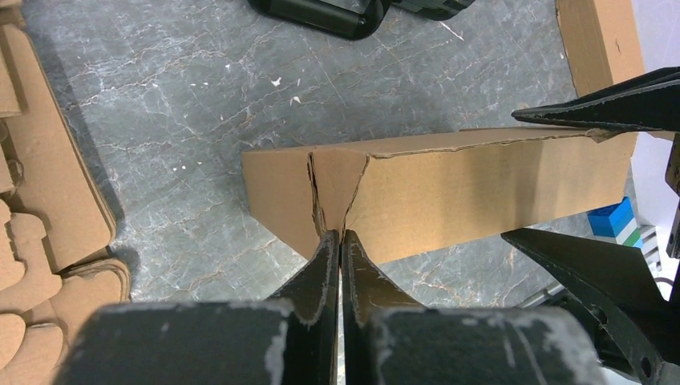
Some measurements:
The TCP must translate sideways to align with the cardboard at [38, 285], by 21.0 centimeters left.
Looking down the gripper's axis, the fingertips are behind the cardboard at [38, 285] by 2.3 centimeters.
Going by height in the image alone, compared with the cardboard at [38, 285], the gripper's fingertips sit higher.
